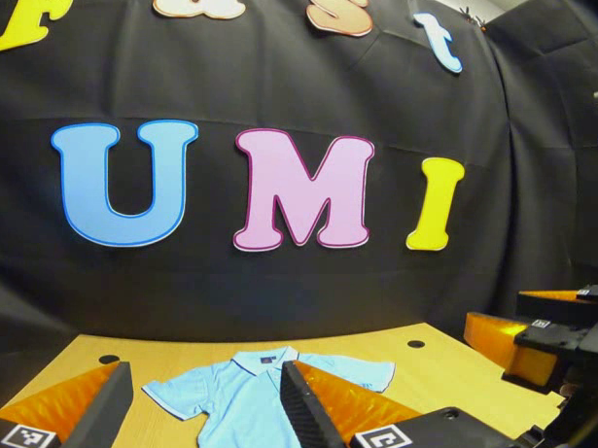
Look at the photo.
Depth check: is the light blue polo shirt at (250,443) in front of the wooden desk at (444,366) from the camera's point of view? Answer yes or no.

yes

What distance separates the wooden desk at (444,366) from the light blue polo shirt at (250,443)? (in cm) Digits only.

53.6

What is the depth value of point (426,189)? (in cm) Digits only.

84.3

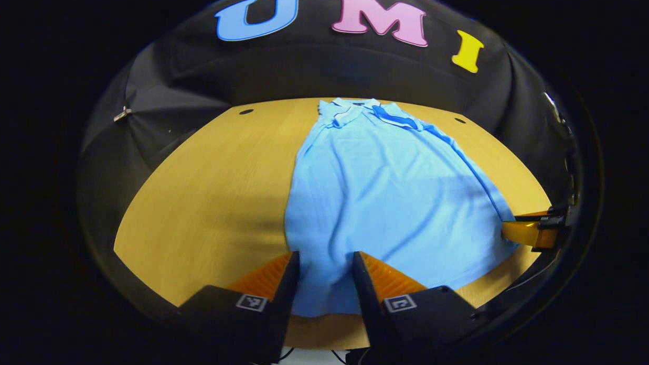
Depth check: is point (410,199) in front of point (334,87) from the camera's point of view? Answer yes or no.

yes

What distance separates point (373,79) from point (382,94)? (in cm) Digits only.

8.0

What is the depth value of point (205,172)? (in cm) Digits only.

26.0

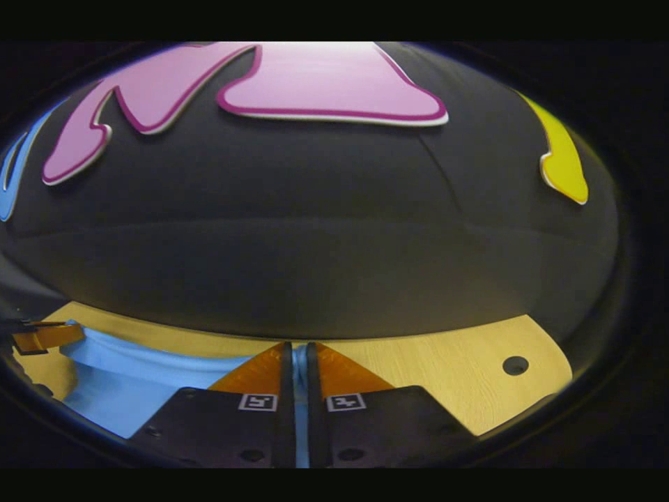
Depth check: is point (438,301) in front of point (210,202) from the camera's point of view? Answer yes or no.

no

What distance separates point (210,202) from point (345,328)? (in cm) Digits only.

22.9

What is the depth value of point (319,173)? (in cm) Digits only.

14.0

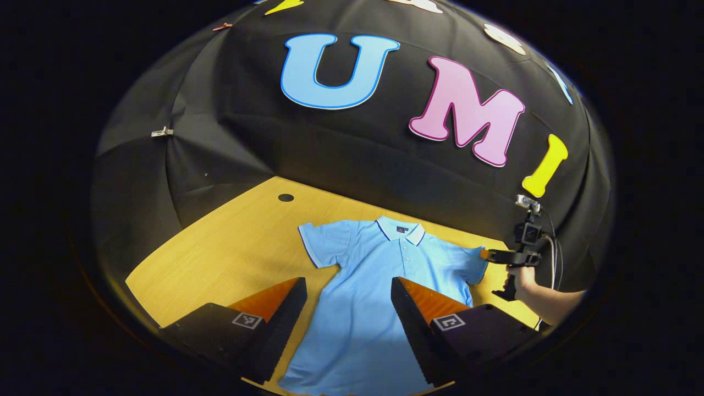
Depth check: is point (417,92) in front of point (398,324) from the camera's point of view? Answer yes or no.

no

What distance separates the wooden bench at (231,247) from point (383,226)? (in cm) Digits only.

42.9

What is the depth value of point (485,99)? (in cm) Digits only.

31.1

